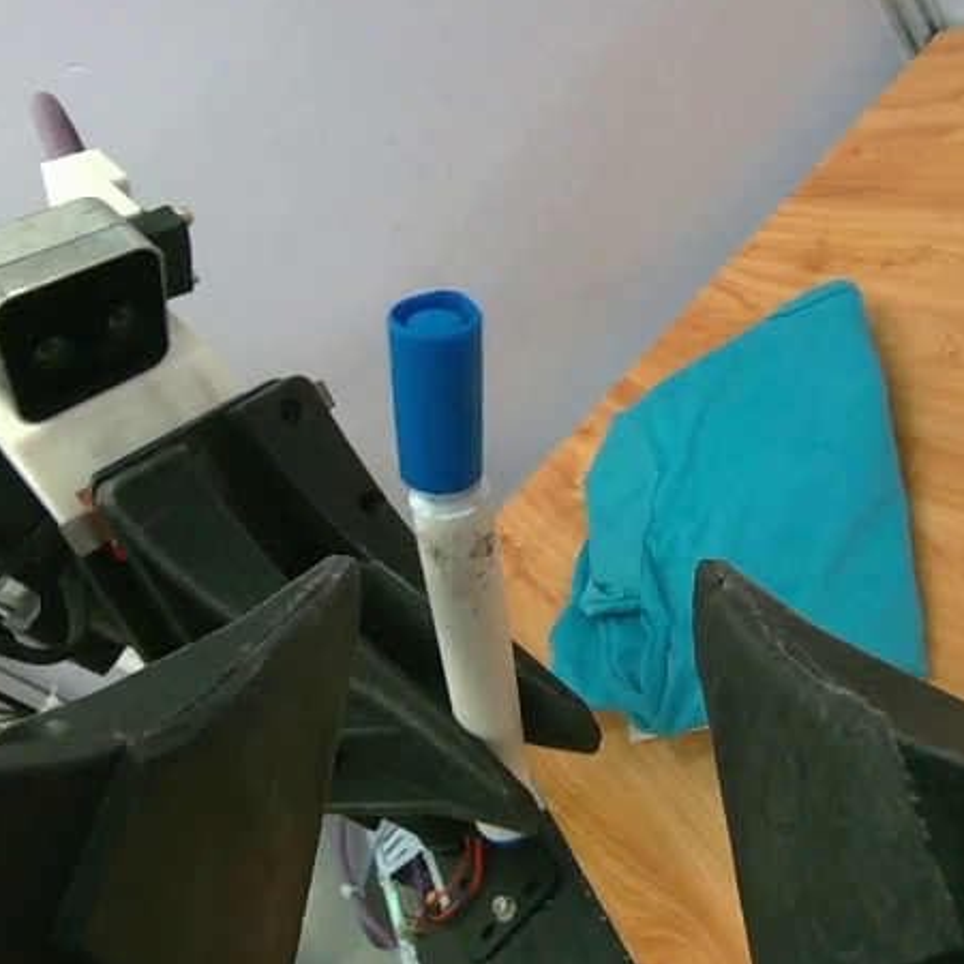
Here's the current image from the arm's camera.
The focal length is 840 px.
Input: Please report the left/right offset of the teal cloth near (755, 461) from the gripper. Answer in m.
Output: right: 0.149 metres
Input: Could you tell me how far to the left or right the blue cap near (435, 326) is from the fingers? Answer in m.
Output: left: 0.008 metres
